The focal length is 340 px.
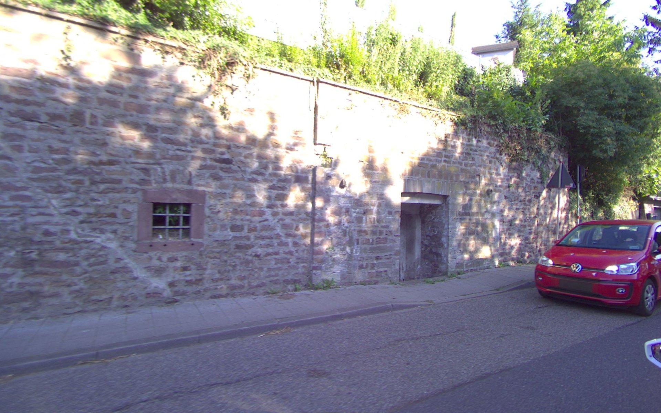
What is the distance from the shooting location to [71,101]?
14.6ft

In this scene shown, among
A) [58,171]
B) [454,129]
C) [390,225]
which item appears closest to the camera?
[58,171]

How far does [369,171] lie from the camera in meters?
7.06

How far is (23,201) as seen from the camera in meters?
4.26

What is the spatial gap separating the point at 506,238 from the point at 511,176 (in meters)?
1.74

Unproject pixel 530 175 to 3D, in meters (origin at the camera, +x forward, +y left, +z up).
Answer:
(10.24, -5.96, 0.98)

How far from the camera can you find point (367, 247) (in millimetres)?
7006

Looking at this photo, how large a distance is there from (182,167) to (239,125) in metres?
1.11

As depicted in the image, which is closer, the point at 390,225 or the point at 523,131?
the point at 390,225

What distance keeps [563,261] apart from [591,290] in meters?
0.59

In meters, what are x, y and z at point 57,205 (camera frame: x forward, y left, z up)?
(4.44, 3.61, 0.05)

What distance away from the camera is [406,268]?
30.7 feet

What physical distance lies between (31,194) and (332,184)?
4429 millimetres

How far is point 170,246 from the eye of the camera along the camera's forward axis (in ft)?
17.0

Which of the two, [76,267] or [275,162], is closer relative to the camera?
[76,267]

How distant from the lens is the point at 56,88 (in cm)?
435

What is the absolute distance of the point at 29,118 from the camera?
4251mm

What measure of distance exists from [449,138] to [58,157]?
7.64 metres

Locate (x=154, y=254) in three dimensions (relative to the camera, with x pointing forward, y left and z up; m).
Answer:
(5.07, 2.68, -0.65)

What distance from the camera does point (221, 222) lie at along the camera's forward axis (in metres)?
5.52

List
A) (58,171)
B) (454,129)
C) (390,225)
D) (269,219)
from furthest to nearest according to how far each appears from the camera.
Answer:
(454,129), (390,225), (269,219), (58,171)

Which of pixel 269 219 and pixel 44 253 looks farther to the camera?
pixel 269 219

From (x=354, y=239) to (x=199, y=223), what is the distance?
2.96m
